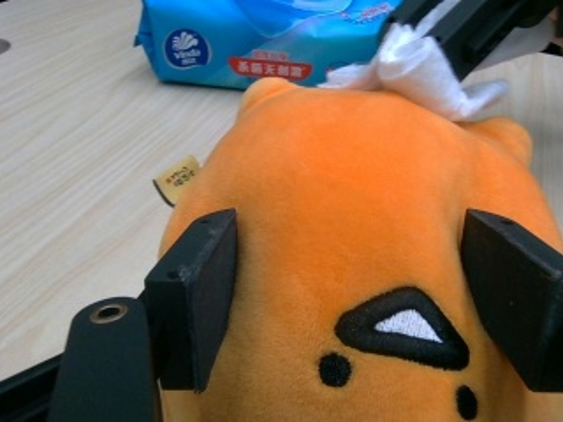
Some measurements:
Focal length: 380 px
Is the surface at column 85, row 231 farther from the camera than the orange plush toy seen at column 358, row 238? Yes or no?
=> yes
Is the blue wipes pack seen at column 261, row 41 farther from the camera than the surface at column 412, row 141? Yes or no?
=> yes
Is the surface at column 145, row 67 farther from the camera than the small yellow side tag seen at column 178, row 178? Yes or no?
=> yes
